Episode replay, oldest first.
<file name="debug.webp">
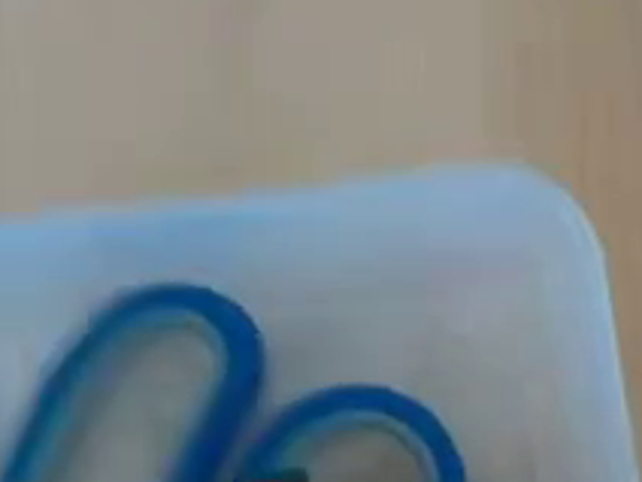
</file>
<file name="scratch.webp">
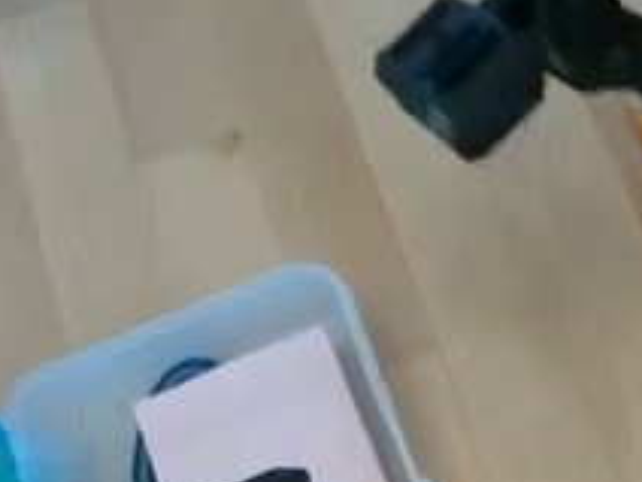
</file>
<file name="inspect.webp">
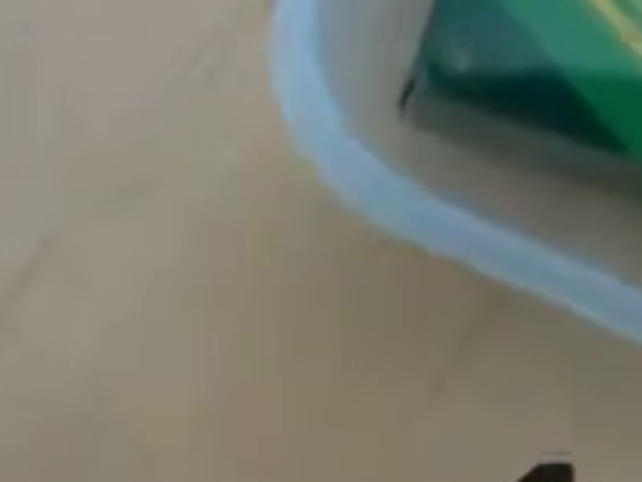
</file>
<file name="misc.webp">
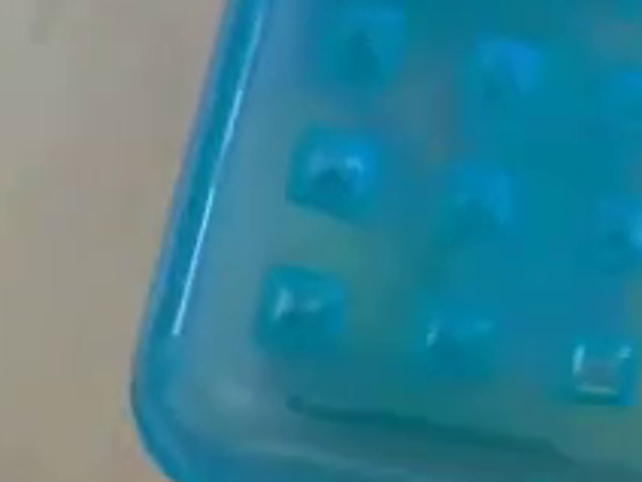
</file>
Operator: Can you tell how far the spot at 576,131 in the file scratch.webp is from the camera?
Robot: Approximately 0.411 metres
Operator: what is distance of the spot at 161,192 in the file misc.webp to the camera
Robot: Approximately 0.190 metres
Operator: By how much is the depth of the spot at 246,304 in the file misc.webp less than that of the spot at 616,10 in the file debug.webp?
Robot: 0.069 metres
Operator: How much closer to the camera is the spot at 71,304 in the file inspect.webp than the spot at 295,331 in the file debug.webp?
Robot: 0.059 metres
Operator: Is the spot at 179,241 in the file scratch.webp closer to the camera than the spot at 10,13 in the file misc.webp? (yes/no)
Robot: No
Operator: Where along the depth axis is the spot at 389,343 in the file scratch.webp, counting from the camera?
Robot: Approximately 0.396 metres
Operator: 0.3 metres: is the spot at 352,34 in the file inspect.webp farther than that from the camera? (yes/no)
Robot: No
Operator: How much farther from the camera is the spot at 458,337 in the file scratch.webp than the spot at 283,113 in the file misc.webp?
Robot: 0.245 metres
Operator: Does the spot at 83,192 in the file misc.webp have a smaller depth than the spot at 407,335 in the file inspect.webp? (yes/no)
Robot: No
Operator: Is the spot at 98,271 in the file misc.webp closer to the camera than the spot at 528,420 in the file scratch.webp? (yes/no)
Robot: Yes
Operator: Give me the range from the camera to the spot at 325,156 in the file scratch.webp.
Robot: Approximately 0.440 metres
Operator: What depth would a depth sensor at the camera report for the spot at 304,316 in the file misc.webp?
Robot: Approximately 0.134 metres
